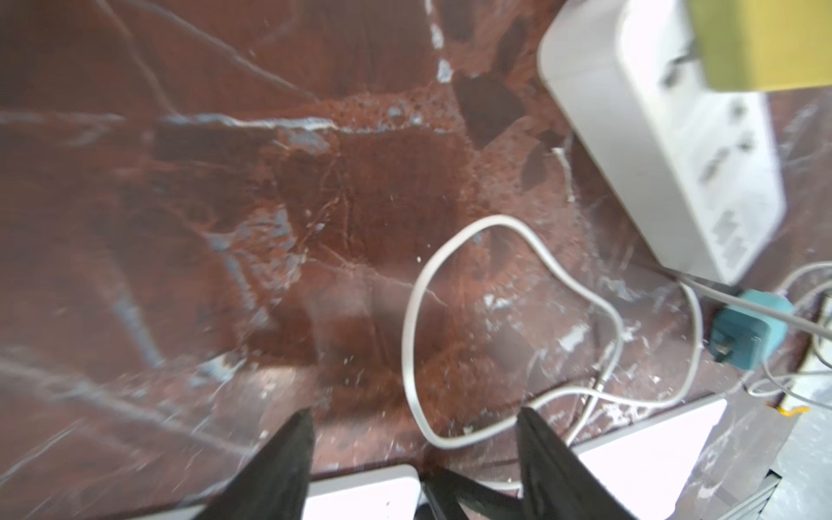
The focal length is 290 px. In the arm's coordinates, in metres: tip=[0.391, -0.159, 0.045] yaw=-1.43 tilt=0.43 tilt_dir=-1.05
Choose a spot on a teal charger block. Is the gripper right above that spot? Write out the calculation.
Teal charger block: pixel (746, 334)
Going straight down, the gripper lands at: (384, 361)
Error right in the image: about 0.268 m
Error up in the image: about -0.038 m (as if seen from straight overhead; perspective puts the point's pixel above the landing spot)
Image right, in the arm's axes = (cos(yaw), sin(yaw)) = (cos(-1.43), sin(-1.43)) = (0.140, -0.990)
Image up, in the arm's axes = (-sin(yaw), cos(yaw)) = (0.990, 0.140)
Move = error right * image right + error up * image up = 0.268 * (0.140, -0.990) + (-0.038) * (0.990, 0.140) = (0.000, -0.271) m
Goal = tip + move = (0.391, -0.159) + (0.000, -0.271) = (0.391, -0.430) m
Length of the move = sqrt(0.000^2 + (-0.271)^2) = 0.271 m
Lined up (within 0.02 m)? 0.271 >= 0.02, so no
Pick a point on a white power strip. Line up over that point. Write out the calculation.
White power strip: pixel (680, 141)
Going straight down, the gripper lands at: (384, 361)
Error right in the image: about 0.105 m
Error up in the image: about 0.082 m
Image right, in the arm's axes = (cos(yaw), sin(yaw)) = (cos(-1.43), sin(-1.43)) = (0.140, -0.990)
Image up, in the arm's axes = (-sin(yaw), cos(yaw)) = (0.990, 0.140)
Move = error right * image right + error up * image up = 0.105 * (0.140, -0.990) + 0.082 * (0.990, 0.140) = (0.096, -0.092) m
Goal = tip + move = (0.391, -0.159) + (0.096, -0.092) = (0.487, -0.251) m
Length of the move = sqrt(0.096^2 + (-0.092)^2) = 0.133 m
Lined up already (within 0.02 m)? 0.133 >= 0.02, so no
